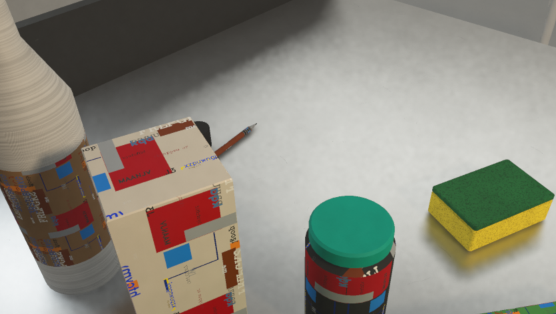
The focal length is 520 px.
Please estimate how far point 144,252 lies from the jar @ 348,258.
14.0 cm

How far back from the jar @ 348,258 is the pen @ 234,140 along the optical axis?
29.5 cm

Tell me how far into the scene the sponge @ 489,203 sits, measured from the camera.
51.3 cm

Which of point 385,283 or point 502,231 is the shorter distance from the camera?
point 385,283

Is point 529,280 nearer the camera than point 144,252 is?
no

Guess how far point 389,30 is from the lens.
90.6 cm

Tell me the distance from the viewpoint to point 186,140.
33.0 cm

